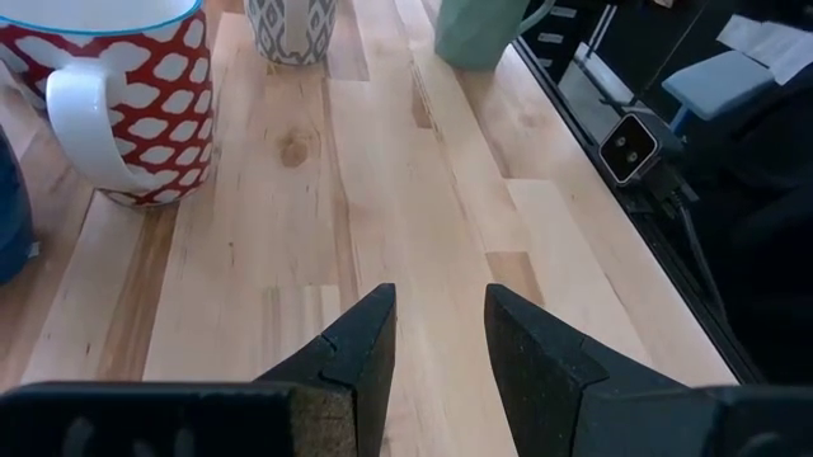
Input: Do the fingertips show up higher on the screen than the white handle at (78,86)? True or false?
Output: false
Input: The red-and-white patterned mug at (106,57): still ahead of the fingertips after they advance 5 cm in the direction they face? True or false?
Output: true
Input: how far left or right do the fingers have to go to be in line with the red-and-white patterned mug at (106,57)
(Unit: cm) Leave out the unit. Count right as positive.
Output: -12.7
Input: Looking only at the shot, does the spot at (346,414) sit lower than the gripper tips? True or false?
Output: true
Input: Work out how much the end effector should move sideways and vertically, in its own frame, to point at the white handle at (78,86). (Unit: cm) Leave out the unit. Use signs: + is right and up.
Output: (-13.0, 5.5)
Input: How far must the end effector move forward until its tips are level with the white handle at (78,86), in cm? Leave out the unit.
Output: 5.9
